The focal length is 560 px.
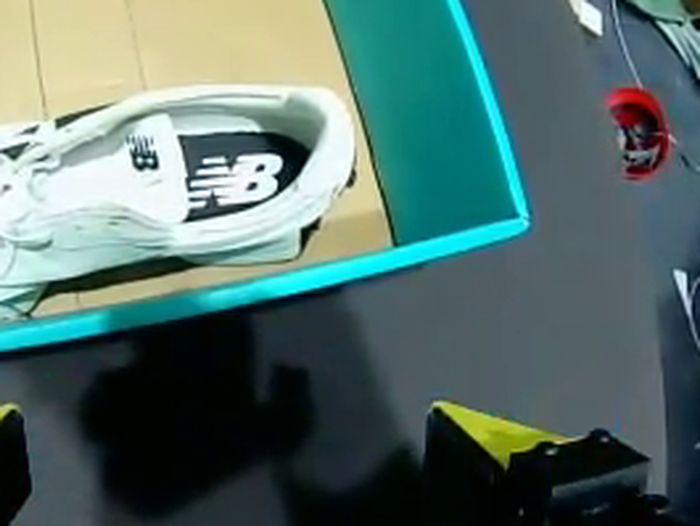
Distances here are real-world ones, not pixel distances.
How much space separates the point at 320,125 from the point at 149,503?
9.89 inches

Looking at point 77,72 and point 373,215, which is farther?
point 373,215

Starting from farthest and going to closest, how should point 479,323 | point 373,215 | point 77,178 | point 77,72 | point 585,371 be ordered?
point 585,371
point 479,323
point 373,215
point 77,72
point 77,178

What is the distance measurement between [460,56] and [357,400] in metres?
0.227

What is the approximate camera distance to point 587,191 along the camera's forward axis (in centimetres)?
47.0

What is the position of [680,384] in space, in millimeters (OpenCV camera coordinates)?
(1118, 410, 1603)

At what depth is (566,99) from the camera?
1.555 ft

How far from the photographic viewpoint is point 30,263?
0.223 metres

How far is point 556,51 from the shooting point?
18.77 inches

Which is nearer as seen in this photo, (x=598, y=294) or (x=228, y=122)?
(x=228, y=122)

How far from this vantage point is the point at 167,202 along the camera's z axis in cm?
23.2

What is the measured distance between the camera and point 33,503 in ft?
0.943

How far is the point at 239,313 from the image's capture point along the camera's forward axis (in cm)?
34.7

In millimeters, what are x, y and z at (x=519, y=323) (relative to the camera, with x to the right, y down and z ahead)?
(134, 48, 427)

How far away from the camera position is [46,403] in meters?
0.298

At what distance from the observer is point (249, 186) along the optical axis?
299mm

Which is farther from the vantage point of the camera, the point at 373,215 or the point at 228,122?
the point at 373,215

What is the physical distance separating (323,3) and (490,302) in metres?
0.253

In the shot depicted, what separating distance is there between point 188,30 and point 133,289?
17.7 centimetres

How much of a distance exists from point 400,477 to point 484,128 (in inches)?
9.67

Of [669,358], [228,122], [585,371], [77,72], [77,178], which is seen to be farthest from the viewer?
[669,358]

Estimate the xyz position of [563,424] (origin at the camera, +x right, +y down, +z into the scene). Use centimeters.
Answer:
(18.6, 13.5, 43.9)

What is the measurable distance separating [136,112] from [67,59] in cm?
12.7
